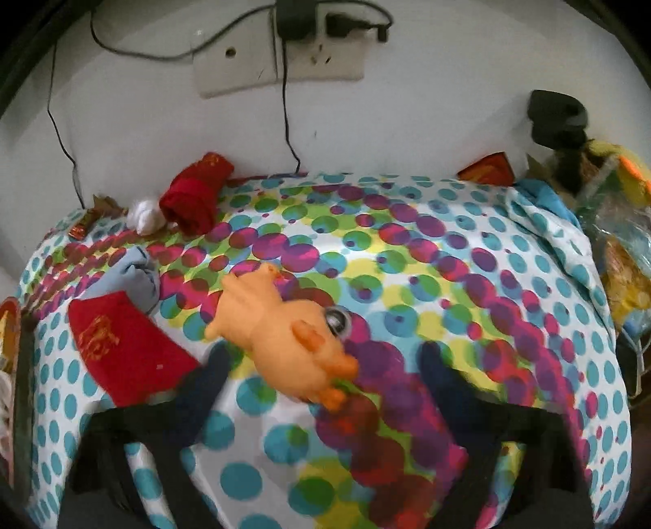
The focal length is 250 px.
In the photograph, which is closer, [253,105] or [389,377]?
[389,377]

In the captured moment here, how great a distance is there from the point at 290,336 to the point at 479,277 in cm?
16.2

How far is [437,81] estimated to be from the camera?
184mm

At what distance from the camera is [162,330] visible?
14.4 centimetres

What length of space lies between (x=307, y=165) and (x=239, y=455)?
0.937ft

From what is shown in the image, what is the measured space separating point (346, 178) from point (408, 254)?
0.129 meters

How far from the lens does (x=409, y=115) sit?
8.68 inches

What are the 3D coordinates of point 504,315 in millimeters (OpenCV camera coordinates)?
(136, 30, 153)

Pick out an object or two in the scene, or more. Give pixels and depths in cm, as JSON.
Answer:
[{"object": "orange toy", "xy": [285, 337], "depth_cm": 10.2}, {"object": "red sock", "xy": [121, 346], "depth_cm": 10.9}, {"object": "counter", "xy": [407, 285], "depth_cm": 17.6}]

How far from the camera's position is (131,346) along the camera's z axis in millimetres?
114

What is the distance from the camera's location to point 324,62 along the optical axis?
175mm

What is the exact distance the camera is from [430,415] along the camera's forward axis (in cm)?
11.8

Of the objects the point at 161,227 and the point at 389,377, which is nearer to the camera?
the point at 389,377

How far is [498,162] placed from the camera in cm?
23.7

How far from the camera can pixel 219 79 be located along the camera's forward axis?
18.0cm

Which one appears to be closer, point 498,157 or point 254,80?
point 254,80

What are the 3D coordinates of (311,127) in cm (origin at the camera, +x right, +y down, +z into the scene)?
(-1.5, -16.1, 23.6)

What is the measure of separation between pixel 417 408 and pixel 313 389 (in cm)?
6.5
